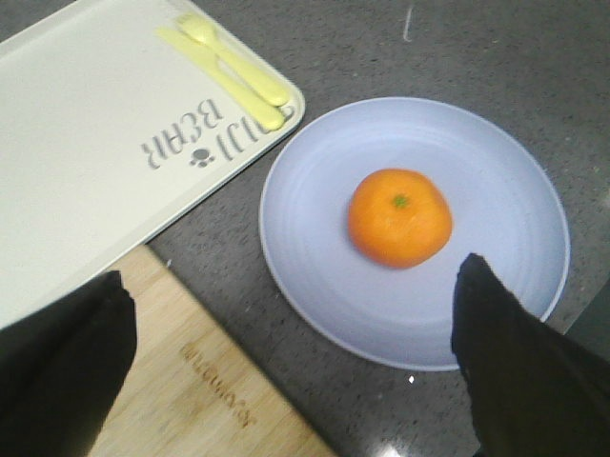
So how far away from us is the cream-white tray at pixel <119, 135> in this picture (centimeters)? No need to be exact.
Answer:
I'd estimate 41 cm.
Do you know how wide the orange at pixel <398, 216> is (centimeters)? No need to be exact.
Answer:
Around 7 cm, I'd say.
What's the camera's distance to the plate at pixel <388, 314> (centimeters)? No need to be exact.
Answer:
It's 34 cm away.
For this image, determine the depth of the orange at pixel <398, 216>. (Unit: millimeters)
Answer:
Depth: 313 mm.
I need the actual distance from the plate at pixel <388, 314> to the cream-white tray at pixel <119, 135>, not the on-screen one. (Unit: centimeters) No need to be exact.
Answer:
Looks like 28 cm.
